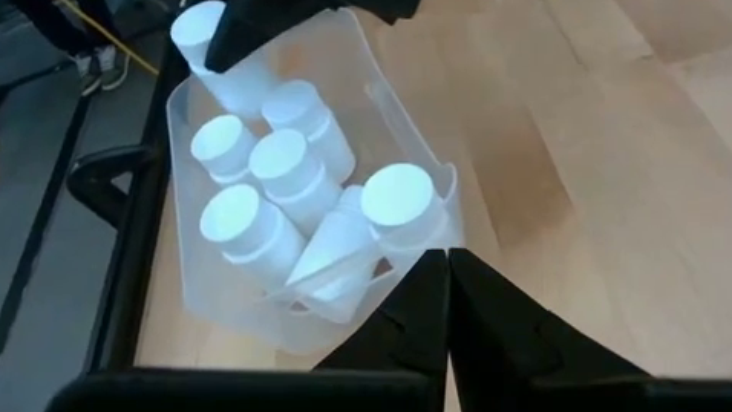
> How far is the spot at pixel (504, 111) from where the picture was taken in cm? Digits only.
34.2
> Could you check if the spot at pixel (290, 160) is closer to the camera than 10 centimeters? Reply YES or NO.
NO
> What depth does the camera see the spot at pixel (319, 288) at in cm? Digits only.
23.4
> Can you tell me whether the spot at pixel (106, 179) or the spot at pixel (478, 239) is closer to the camera?
spot at pixel (478, 239)
> Determine whether the spot at pixel (702, 22) is located at a distance greater than 50 centimeters from the camera. Reply YES or NO.
NO
> I need the actual distance from the spot at pixel (478, 239) to the spot at pixel (702, 22), not the on-screen one. Answer in cm. Digits only.
22.4
> If you measured straight from the spot at pixel (106, 179) to the spot at pixel (709, 259) with a ruler, what would you get in cm? Digits only.
42.6
> Tell me the distance from the viewpoint to the spot at pixel (709, 259). Answer in cm. Digits only.
24.2
